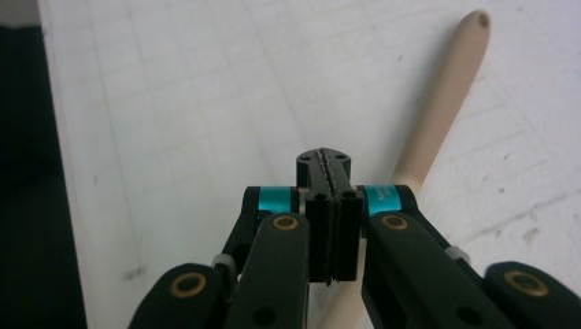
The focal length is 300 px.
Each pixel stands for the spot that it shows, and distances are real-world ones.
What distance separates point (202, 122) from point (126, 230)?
0.066 meters

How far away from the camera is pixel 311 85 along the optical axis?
17.3 centimetres

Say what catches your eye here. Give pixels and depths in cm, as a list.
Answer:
- spoon handle (444, 96): 16.7 cm

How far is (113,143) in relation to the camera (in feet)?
0.516

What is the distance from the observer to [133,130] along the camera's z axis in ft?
0.524

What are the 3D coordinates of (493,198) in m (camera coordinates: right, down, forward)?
(0.107, 0.018, 0.155)

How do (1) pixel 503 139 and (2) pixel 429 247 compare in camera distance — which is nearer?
(2) pixel 429 247

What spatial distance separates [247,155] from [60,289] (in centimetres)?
10.4

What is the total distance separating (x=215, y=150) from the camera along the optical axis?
15.8 centimetres

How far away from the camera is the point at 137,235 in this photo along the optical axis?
14.2cm

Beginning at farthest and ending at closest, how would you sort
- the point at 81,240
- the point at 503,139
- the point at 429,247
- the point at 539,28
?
the point at 539,28, the point at 503,139, the point at 81,240, the point at 429,247

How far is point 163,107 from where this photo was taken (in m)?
0.165

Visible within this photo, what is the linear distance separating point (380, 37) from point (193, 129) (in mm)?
127

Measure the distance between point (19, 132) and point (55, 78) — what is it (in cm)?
3.5

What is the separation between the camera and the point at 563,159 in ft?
0.539

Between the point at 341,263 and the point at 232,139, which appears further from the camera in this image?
the point at 232,139

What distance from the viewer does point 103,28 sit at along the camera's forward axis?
182 millimetres

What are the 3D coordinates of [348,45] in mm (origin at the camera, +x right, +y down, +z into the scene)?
(36, -73, 184)
